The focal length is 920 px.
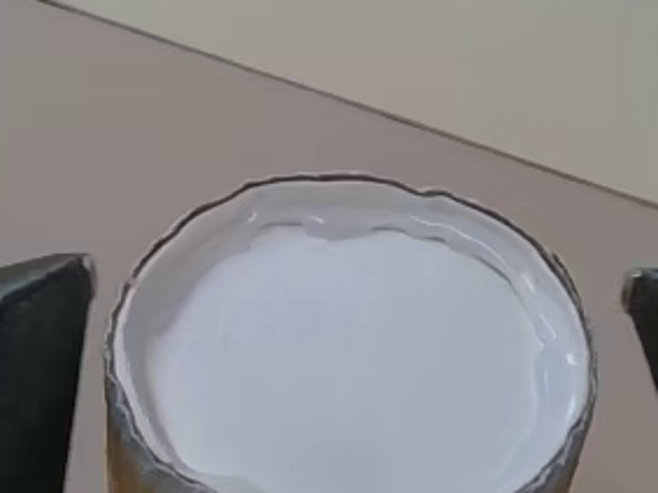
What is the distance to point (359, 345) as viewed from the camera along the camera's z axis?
0.102 m

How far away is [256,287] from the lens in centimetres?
10.6

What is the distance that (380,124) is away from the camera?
0.278 m

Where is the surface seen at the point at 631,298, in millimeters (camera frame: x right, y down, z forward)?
(34, 6, 106)

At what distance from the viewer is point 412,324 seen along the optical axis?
0.105 metres

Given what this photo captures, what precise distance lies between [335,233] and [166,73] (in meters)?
0.191

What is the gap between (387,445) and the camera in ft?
0.305

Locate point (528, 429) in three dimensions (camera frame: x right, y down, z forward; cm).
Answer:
(2.0, 1.8, 9.4)

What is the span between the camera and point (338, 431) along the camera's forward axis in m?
0.094

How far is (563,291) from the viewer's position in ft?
0.356

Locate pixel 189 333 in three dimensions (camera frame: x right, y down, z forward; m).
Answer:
(-0.015, 0.009, 0.101)

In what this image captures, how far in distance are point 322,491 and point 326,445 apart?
16 millimetres

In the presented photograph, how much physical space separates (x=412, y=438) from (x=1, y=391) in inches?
1.65

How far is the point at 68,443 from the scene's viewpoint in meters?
0.090

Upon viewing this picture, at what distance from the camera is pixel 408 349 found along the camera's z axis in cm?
10.2

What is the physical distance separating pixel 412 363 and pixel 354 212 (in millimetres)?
24
